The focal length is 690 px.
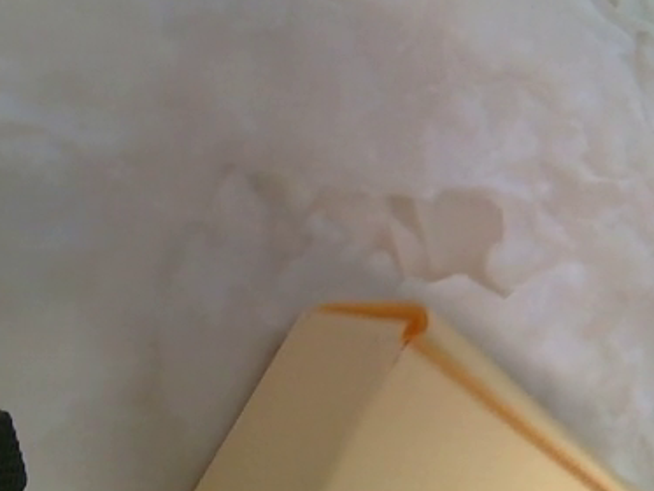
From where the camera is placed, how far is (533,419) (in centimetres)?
13.3

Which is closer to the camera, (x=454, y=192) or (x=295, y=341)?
(x=295, y=341)

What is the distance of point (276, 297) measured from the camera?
154 millimetres

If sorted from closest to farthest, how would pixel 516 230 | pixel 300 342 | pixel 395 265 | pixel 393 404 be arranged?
pixel 393 404, pixel 300 342, pixel 395 265, pixel 516 230

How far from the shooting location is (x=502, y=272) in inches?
7.40

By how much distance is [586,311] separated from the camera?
0.20 m

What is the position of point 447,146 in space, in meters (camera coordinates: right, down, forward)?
(0.032, -0.026, 0.182)

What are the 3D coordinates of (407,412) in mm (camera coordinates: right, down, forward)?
(14, 29, 121)

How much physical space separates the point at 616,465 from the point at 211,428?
0.13 m

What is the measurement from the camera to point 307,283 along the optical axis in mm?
158

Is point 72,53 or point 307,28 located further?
point 307,28

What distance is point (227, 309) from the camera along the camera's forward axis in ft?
0.49

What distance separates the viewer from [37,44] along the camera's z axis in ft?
0.43

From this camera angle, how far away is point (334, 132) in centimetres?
16.4

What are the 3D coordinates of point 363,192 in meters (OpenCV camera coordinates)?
(0.009, -0.013, 0.167)

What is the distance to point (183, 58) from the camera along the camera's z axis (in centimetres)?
14.7

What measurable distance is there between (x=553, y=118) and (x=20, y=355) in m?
0.16

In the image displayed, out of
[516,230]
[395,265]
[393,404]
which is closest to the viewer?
[393,404]

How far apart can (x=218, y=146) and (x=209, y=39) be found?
0.078 feet

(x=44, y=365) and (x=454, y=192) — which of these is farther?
(x=454, y=192)

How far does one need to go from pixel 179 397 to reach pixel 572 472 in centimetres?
7.9

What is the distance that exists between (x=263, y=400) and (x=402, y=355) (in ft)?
0.12

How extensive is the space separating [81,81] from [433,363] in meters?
0.09
